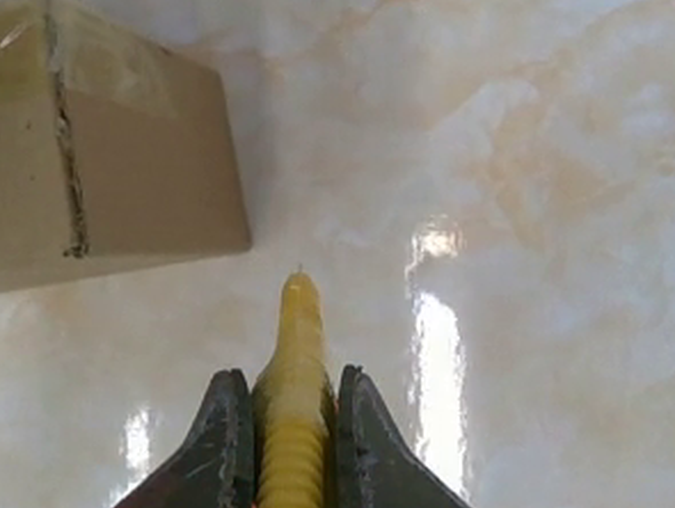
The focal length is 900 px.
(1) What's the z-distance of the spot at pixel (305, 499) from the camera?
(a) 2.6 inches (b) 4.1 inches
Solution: (b)
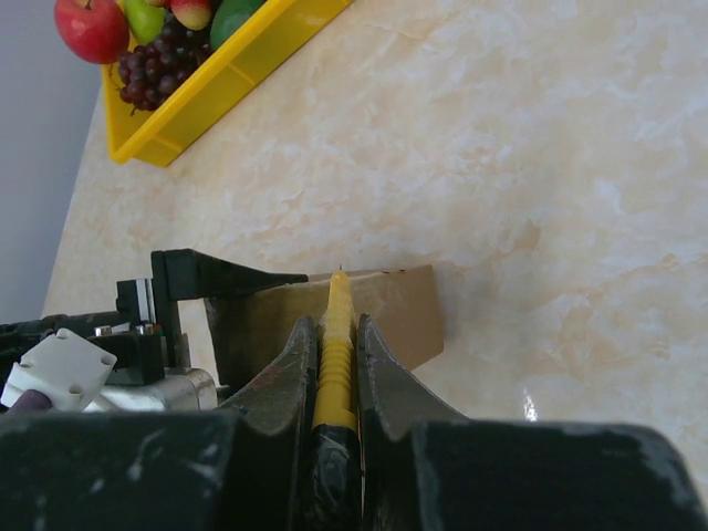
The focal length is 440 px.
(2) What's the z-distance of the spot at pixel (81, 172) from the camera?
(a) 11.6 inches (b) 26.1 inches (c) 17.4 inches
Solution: (b)
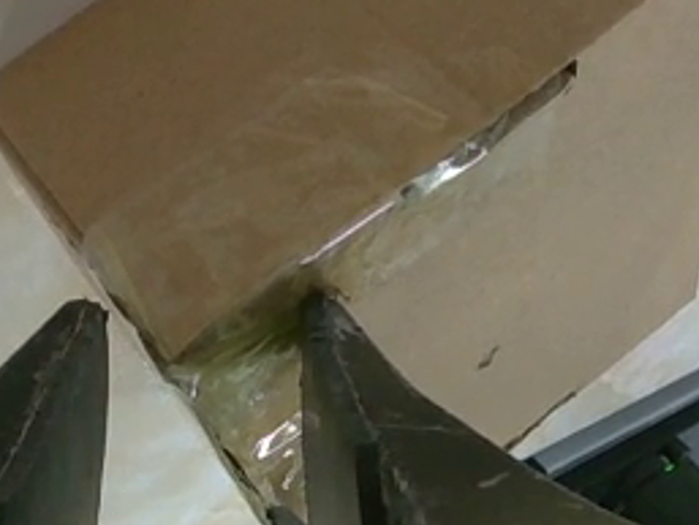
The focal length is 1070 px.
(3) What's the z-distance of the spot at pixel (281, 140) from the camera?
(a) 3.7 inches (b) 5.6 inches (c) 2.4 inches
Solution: (b)
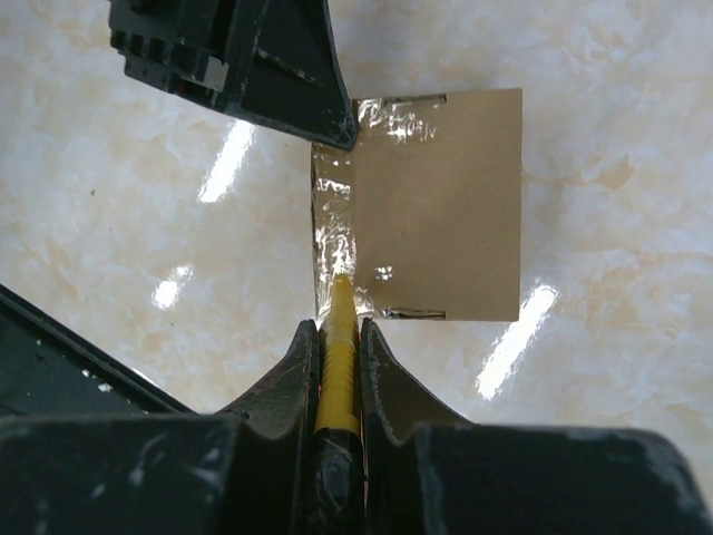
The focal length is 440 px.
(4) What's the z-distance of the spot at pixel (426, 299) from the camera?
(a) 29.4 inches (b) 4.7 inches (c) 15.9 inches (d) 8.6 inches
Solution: (d)
